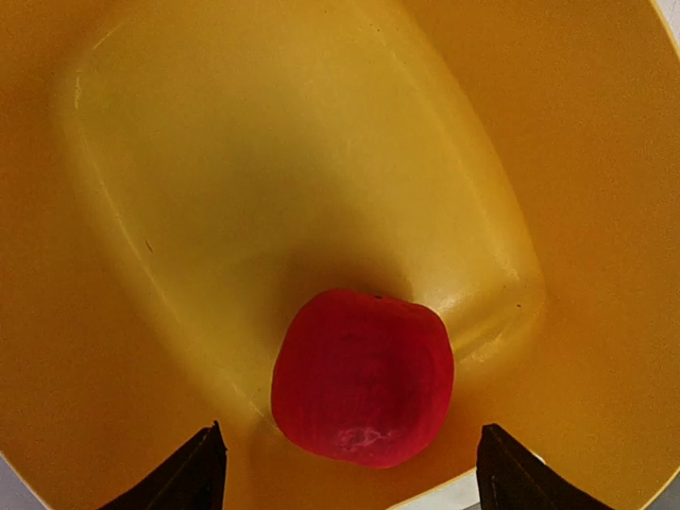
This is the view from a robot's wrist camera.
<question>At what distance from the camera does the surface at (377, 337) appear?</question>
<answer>Maybe 0.118 m.</answer>
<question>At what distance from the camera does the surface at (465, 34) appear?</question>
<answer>Maybe 0.116 m.</answer>
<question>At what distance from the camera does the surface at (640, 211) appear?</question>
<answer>Maybe 0.083 m.</answer>
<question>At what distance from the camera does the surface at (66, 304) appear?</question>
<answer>Maybe 0.118 m.</answer>
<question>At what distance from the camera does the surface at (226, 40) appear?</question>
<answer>Maybe 0.147 m.</answer>
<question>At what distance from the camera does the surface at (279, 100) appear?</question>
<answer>Maybe 0.154 m.</answer>
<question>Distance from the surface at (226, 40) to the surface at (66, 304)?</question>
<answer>roughly 0.142 m</answer>
